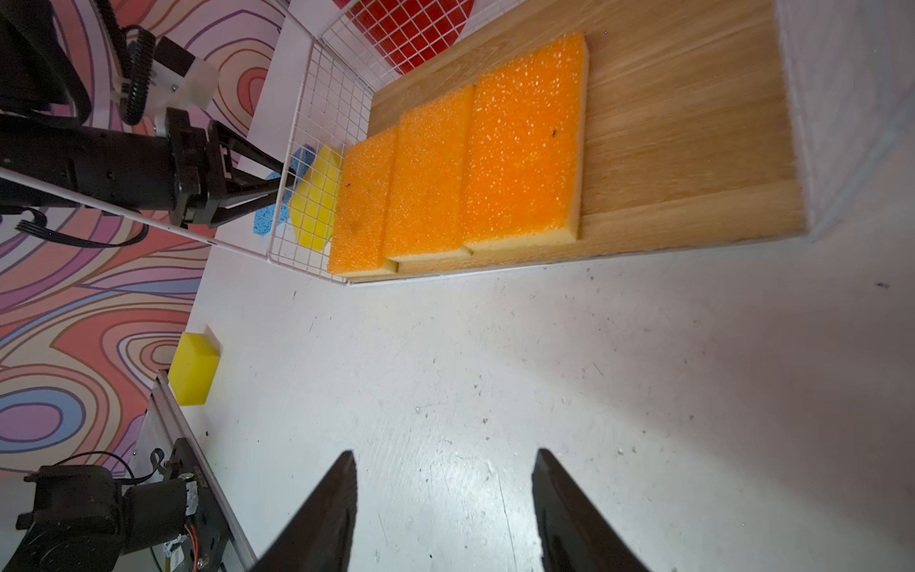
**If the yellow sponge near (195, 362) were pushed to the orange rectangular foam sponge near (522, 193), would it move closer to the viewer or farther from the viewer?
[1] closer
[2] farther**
[1] closer

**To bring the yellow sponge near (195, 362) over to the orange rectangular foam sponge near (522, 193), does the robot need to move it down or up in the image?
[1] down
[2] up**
[2] up

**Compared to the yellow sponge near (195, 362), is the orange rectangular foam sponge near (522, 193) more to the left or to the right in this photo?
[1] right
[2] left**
[1] right

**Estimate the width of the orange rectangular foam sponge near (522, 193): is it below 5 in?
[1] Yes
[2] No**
[1] Yes

